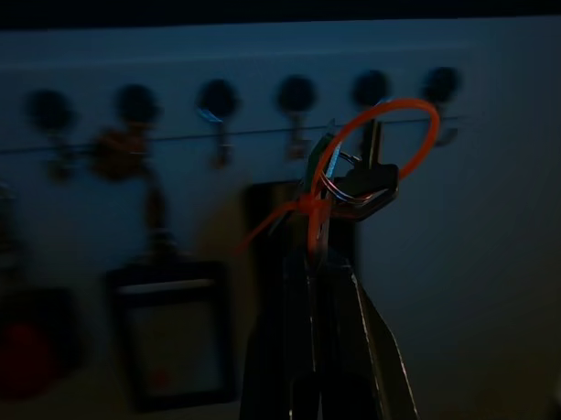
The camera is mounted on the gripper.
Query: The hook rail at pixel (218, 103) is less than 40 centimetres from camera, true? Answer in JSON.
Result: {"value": true}
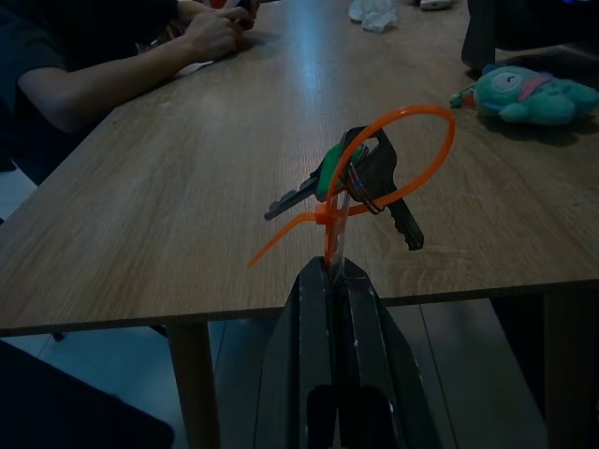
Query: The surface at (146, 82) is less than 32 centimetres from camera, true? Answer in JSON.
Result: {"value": false}
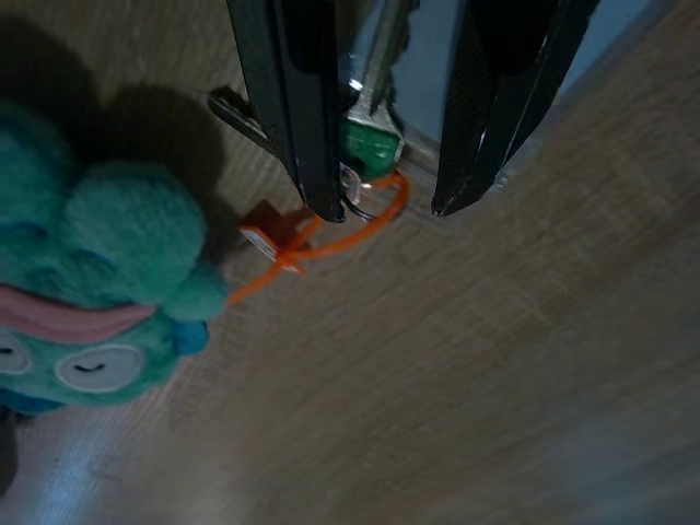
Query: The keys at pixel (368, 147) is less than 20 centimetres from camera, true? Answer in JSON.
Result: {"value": true}
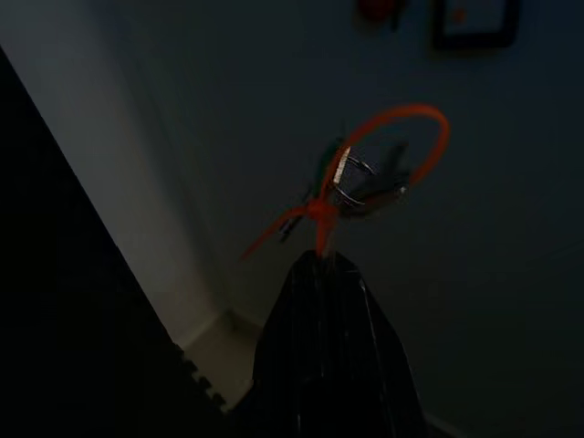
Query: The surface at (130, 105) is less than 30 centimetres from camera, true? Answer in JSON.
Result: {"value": false}
